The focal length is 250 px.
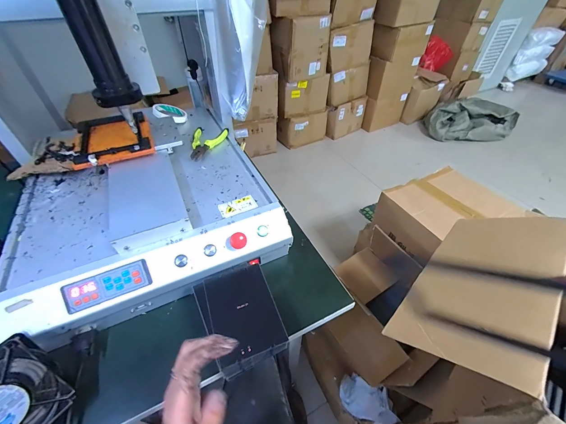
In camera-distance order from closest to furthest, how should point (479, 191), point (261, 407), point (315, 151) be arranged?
1. point (261, 407)
2. point (479, 191)
3. point (315, 151)

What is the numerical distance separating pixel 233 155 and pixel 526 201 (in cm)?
238.4

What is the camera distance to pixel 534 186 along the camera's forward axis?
6.629 feet

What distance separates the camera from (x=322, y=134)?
7.759ft

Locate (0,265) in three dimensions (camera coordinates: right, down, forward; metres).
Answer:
(-0.448, 0.085, 0.403)

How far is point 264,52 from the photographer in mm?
1665

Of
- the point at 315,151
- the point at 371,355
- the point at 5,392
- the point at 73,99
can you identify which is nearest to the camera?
the point at 5,392

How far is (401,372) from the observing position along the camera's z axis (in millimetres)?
616

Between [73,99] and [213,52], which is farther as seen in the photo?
[73,99]

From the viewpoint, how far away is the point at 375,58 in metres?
2.06

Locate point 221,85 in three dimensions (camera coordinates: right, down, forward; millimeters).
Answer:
(-163, -331, 667)

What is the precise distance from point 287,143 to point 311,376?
176.6 centimetres

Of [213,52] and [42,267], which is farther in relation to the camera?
[213,52]

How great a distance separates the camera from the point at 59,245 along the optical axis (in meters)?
0.43

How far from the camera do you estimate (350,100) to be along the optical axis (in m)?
2.26

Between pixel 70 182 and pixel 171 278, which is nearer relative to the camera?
pixel 171 278

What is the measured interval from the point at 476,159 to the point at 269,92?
6.263 ft

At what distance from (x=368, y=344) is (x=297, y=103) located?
5.948ft

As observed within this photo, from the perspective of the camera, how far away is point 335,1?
1600 mm

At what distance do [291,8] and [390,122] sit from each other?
156.1 cm

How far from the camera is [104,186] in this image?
1.803 feet

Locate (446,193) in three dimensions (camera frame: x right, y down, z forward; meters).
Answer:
(0.651, -0.074, 1.011)

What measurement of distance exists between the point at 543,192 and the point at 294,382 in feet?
7.69
